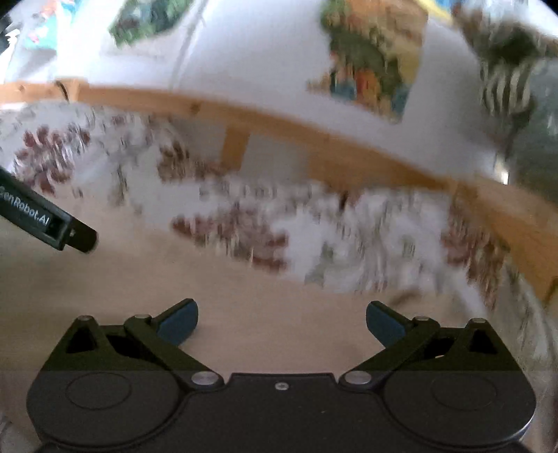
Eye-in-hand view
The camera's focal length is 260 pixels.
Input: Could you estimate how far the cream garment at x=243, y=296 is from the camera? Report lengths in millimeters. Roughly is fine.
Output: 242 mm
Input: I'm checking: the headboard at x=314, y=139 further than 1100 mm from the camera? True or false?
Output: false
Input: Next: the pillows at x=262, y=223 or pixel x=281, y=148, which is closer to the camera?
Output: the pillows at x=262, y=223
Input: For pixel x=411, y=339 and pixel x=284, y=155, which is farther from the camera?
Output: pixel x=284, y=155
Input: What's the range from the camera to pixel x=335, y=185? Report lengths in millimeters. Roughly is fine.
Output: 528 mm
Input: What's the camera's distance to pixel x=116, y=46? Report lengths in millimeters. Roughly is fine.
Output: 457 mm
